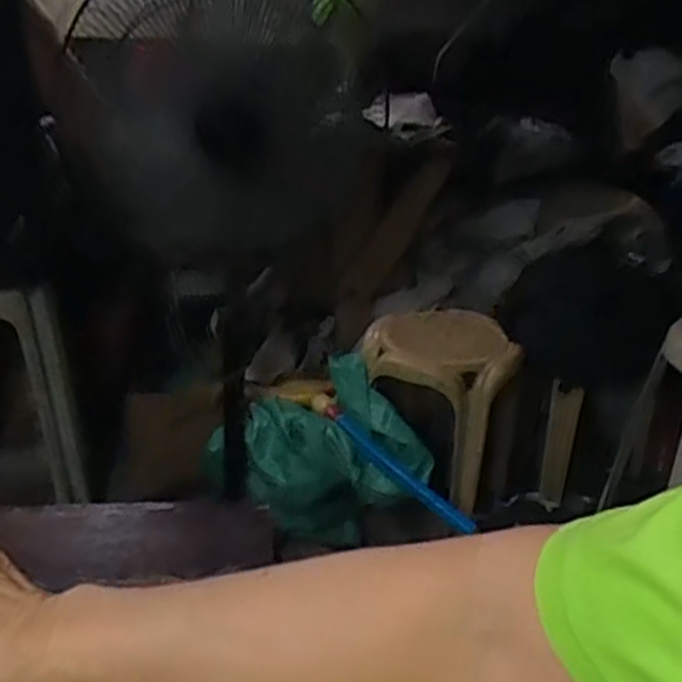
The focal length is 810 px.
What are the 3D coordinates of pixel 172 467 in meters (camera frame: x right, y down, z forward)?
(-0.396, 0.300, 1.930)

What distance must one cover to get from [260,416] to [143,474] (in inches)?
16.70

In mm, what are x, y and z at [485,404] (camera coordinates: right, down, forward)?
(276, 121, 1536)

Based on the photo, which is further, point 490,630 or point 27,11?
point 27,11

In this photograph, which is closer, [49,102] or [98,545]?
[98,545]

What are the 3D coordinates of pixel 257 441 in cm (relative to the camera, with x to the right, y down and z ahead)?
(-16.4, 19.9, 160.6)

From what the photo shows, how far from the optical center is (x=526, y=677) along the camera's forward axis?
324 millimetres

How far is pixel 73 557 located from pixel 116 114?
3.944ft

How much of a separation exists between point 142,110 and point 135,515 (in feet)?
4.35

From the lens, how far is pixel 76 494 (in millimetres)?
1617

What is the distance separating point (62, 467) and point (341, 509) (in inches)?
21.73

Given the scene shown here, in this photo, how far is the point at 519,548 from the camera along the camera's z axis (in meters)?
0.35

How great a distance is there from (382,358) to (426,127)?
0.73m

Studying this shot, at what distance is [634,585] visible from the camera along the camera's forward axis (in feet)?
0.84

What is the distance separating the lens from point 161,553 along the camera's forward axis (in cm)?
54.7

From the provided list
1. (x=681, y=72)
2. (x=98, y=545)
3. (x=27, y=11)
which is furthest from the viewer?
(x=681, y=72)

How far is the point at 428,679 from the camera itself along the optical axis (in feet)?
1.10

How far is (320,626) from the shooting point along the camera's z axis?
13.69 inches

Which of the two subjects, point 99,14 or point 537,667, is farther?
point 99,14

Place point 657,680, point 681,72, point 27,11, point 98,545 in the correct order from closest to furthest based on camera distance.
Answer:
point 657,680 → point 98,545 → point 27,11 → point 681,72

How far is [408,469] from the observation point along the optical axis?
1.49m

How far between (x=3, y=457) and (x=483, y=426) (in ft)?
4.11

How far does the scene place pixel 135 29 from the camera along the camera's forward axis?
2.43 metres
